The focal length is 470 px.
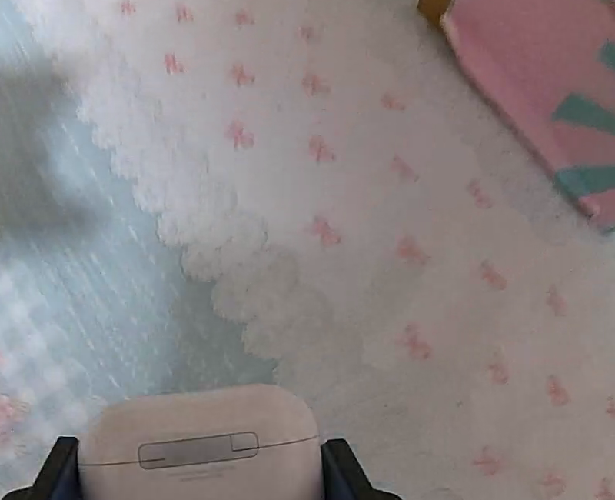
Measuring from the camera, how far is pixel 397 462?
181 millimetres

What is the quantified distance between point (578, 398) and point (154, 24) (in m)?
0.303

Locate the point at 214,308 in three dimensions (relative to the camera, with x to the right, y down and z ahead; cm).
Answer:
(-3.9, 2.5, 19.9)

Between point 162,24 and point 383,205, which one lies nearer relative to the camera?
point 383,205

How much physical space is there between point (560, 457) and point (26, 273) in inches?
10.60

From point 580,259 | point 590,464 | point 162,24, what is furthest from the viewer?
point 162,24

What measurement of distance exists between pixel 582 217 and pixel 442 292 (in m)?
0.103

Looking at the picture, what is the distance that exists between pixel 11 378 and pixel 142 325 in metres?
0.068

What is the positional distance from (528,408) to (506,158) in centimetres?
12.5

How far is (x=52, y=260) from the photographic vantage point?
7.81 inches

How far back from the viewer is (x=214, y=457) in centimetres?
8.9

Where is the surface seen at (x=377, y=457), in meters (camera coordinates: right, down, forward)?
(0.032, 0.083, 0.181)

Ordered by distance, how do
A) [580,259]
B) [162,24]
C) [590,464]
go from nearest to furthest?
[590,464] → [580,259] → [162,24]

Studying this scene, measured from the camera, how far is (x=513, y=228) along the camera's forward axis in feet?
0.736

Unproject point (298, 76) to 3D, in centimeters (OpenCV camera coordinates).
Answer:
(-0.1, -9.3, 24.4)

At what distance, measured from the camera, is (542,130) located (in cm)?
21.4

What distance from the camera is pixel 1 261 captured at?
19.7cm

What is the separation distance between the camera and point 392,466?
0.180 meters

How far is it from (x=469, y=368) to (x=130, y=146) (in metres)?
0.191

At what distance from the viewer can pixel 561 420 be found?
19.2cm

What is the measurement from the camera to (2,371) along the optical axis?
178 millimetres

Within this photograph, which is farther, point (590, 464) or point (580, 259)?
point (580, 259)
